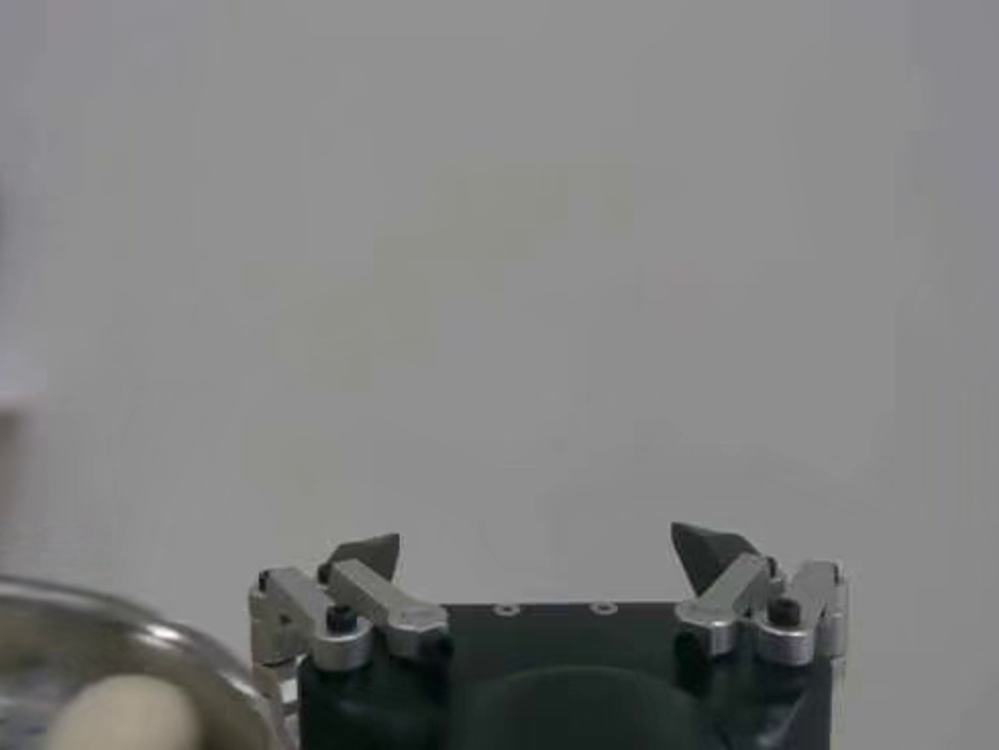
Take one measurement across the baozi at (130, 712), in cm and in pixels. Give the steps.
Physical size ≈ 7.1 cm
Opposite edges: (64, 712), (196, 712)
Size in the image = 196 − 64 = 132 px
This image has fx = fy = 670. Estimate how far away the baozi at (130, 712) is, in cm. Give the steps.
Depth = focal length × physical size / size in the image = 670 × 7.1 / 132 = 36.0 cm
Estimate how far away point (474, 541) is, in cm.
58.7
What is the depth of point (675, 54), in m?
0.599
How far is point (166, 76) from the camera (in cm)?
88.3
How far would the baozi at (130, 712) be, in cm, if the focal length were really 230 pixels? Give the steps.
Depth = focal length × physical size / size in the image = 230 × 7.1 / 132 = 12.4 cm
